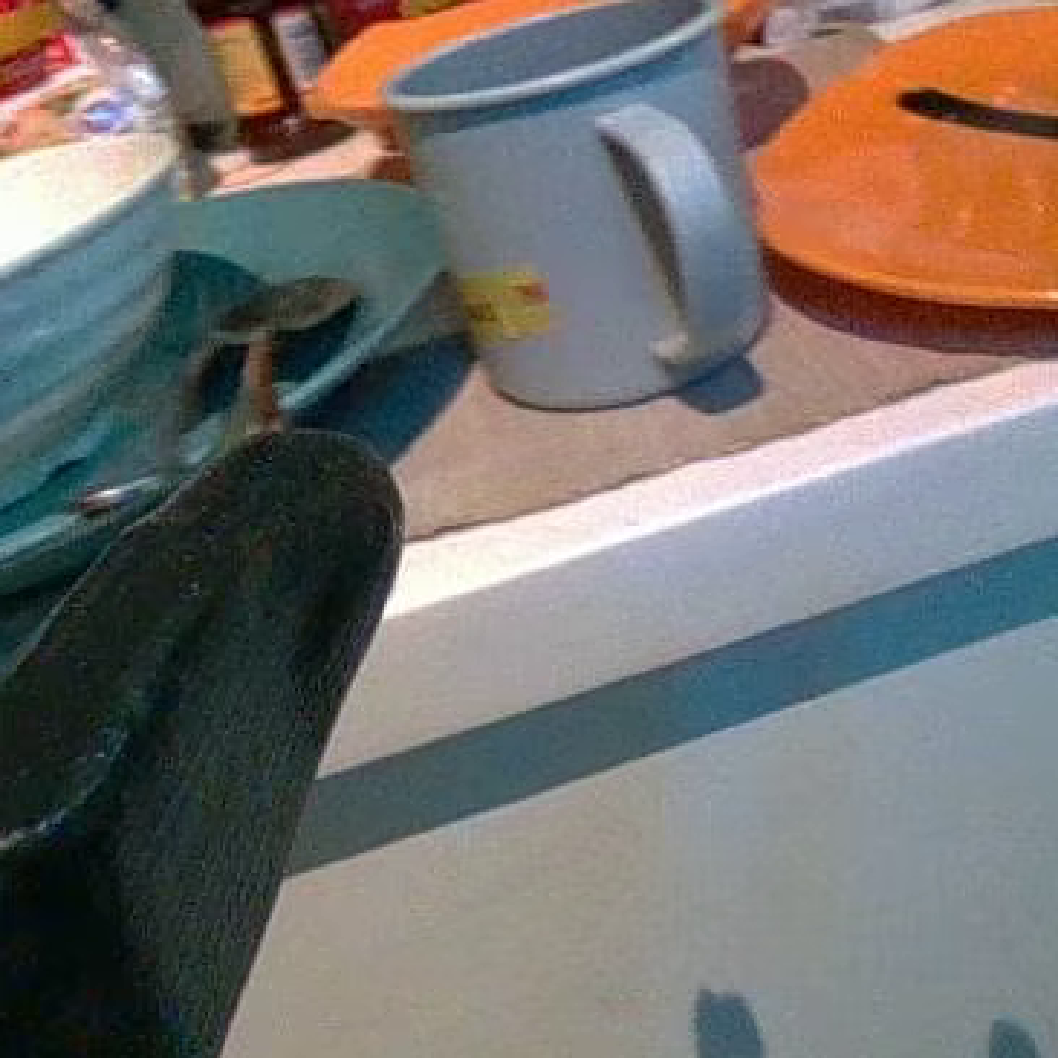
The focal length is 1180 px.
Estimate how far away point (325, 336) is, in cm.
30.9
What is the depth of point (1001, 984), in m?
0.35
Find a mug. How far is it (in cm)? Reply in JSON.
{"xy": [579, 200], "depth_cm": 24.5}
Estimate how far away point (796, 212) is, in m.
0.31
